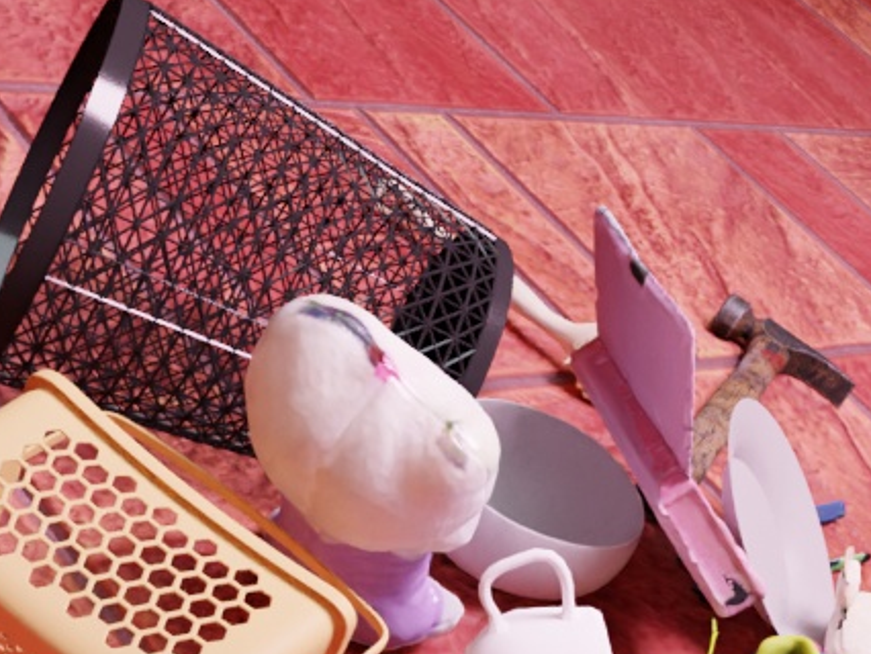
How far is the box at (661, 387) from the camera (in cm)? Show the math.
Edges: (597, 210), (738, 613)
Real size ≈ 24.5 cm
Size in pixels = √((738 - 597)² + (613 - 210)²) = 427 px
Focal length ≈ 1880 px
Distance = focal length × real size / size in pixels = 1880 × 24.5 / 427 = 107.9 cm
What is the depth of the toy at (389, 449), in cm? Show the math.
Edges: (245, 370), (463, 613)
Real size ≈ 15.8 cm
Size in pixels = √((463 - 245)² + (613 - 370)²) = 326 px
Distance = focal length × real size / size in pixels = 1880 × 15.8 / 326 = 91.1 cm
